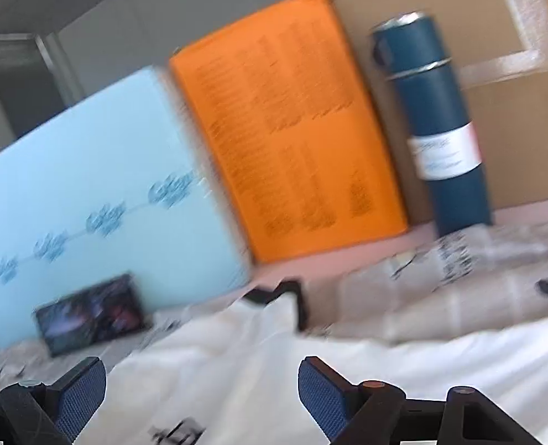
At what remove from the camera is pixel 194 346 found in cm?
33.6

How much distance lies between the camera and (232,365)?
0.959 ft

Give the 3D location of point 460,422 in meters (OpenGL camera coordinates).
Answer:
(0.041, -0.040, -0.074)

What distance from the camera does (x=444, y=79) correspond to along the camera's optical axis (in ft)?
1.039

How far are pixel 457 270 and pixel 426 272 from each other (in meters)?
0.028

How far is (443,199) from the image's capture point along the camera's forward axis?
362mm

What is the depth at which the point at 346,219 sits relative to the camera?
18.39 inches

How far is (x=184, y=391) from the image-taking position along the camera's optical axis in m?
0.283

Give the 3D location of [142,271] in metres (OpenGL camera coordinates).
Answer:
(-0.153, -0.057, -0.466)

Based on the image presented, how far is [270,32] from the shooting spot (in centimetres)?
40.9

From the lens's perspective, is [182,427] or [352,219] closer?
[182,427]

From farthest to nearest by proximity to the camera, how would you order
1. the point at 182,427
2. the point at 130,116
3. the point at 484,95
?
1. the point at 130,116
2. the point at 484,95
3. the point at 182,427

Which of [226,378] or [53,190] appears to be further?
[53,190]

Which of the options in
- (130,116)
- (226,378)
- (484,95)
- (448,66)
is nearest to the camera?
(226,378)

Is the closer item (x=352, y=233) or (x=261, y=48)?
(x=261, y=48)

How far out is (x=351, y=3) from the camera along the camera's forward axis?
0.380m

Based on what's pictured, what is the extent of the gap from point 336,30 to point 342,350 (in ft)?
1.010

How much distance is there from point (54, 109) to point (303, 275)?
4.040 meters

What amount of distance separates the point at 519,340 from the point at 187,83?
1.370 feet

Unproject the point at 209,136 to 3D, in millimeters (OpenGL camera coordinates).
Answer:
(-73, 102, -477)

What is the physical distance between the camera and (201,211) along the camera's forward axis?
1.480ft

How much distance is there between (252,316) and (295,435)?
0.557ft

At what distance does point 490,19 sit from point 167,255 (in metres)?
0.441
